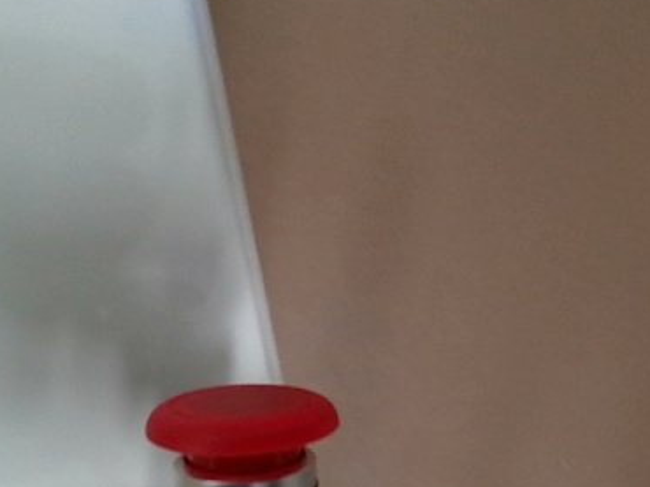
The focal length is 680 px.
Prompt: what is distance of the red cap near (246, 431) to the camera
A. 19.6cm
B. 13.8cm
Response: B.

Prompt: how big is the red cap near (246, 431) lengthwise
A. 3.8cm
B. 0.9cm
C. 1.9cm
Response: A.

